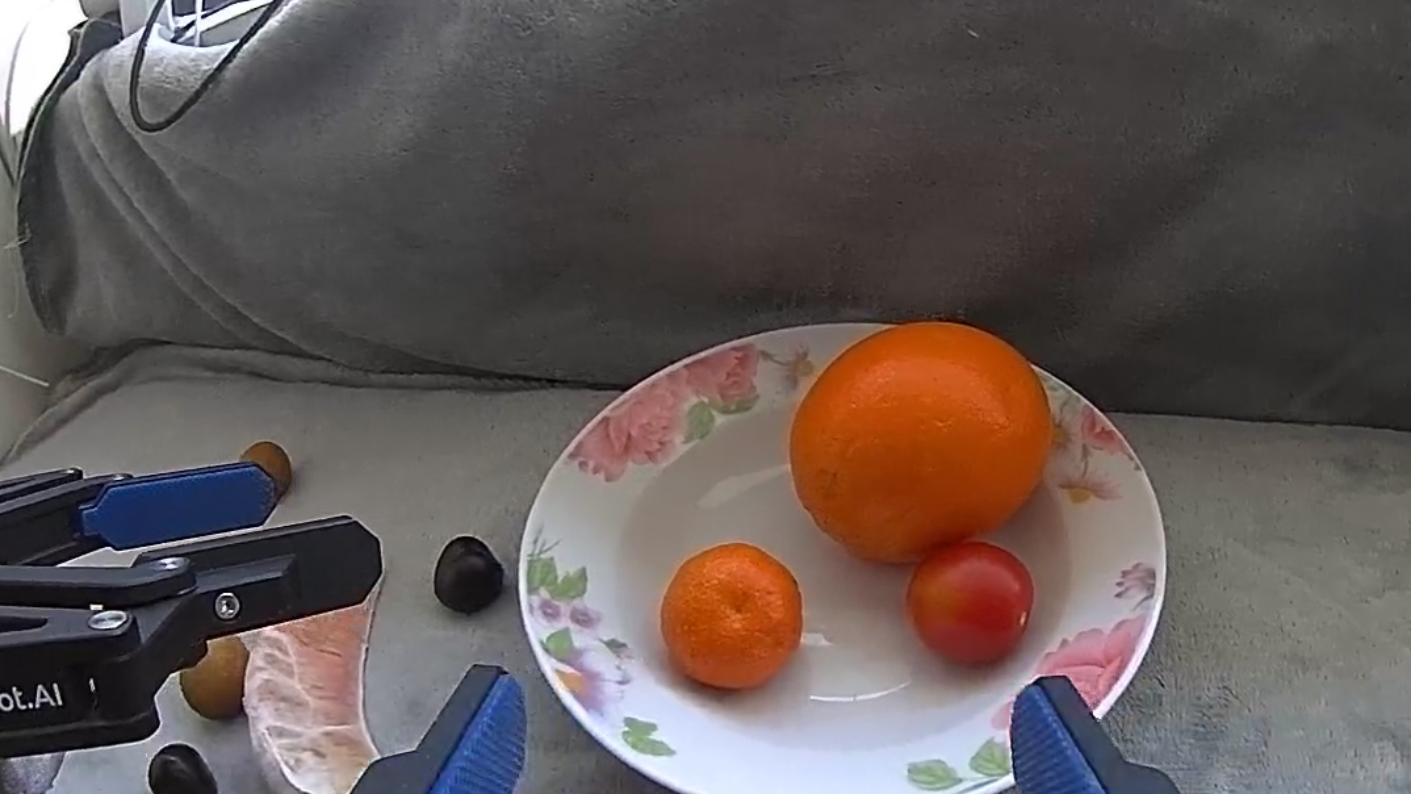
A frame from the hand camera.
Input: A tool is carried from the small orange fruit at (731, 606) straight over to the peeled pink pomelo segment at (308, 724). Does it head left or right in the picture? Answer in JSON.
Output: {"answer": "left"}
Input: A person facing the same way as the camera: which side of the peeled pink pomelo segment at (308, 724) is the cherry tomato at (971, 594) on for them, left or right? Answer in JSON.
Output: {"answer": "right"}
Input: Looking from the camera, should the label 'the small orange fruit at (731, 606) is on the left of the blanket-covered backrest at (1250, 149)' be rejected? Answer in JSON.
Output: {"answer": "no"}
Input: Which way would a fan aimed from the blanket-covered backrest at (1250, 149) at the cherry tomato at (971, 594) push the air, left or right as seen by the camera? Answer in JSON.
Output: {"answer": "left"}
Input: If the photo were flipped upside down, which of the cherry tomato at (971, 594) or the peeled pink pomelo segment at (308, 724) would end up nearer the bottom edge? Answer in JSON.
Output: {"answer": "the cherry tomato"}
